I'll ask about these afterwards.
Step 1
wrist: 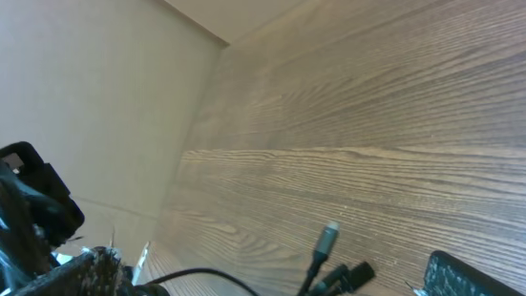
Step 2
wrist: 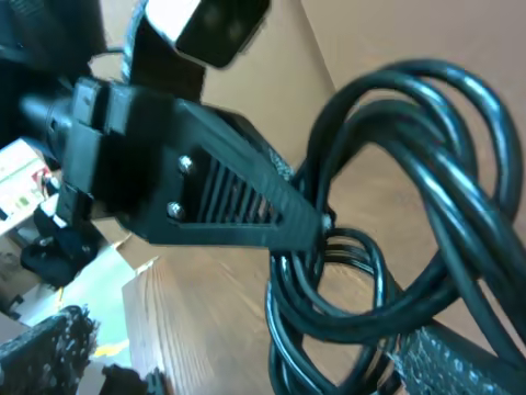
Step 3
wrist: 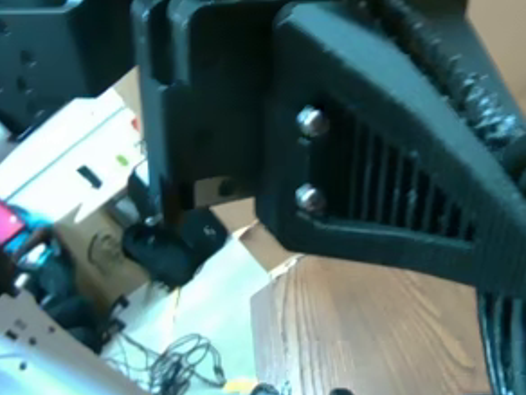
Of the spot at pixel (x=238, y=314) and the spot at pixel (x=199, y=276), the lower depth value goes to the spot at pixel (x=238, y=314).
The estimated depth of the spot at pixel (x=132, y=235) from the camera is 3.94 metres.
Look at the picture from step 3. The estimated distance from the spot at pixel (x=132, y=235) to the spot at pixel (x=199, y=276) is 0.52 metres.
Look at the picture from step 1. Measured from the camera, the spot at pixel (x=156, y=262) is 0.85 metres away.
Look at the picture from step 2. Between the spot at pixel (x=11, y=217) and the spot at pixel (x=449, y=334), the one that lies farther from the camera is the spot at pixel (x=11, y=217).
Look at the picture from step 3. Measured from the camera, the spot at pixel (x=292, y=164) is 0.15 metres away.
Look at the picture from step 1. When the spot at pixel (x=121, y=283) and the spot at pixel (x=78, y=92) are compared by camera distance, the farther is the spot at pixel (x=78, y=92).
